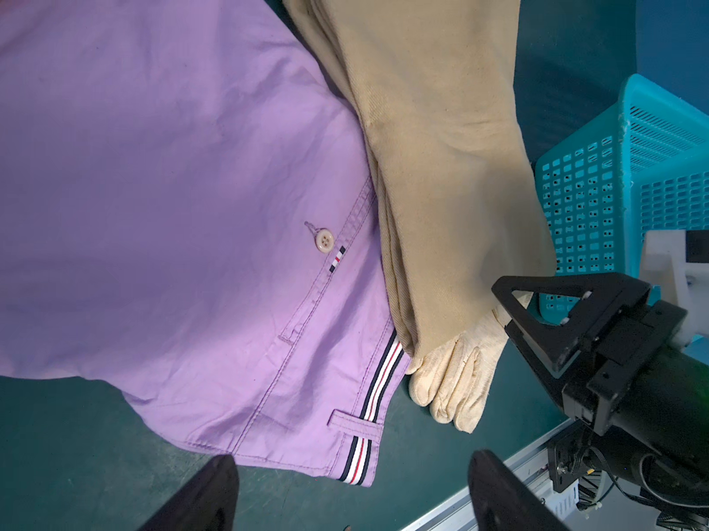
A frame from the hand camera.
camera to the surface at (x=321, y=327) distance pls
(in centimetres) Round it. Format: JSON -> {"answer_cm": 21}
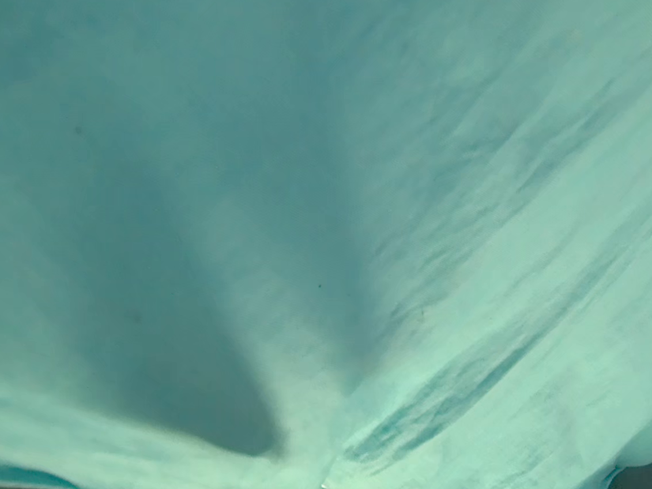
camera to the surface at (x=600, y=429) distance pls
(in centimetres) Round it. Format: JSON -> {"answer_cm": 17}
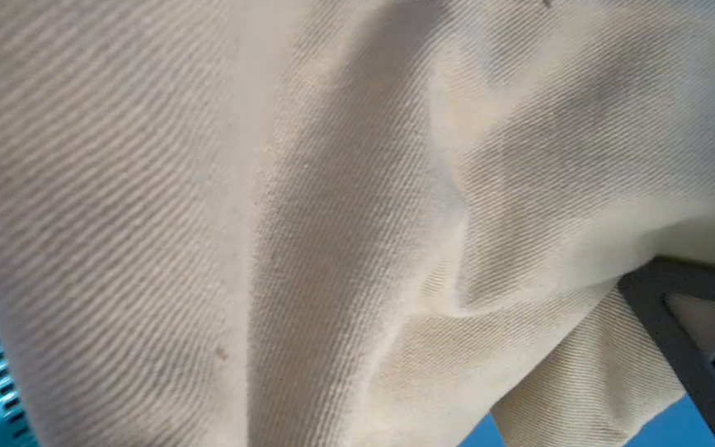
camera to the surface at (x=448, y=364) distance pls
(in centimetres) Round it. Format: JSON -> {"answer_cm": 22}
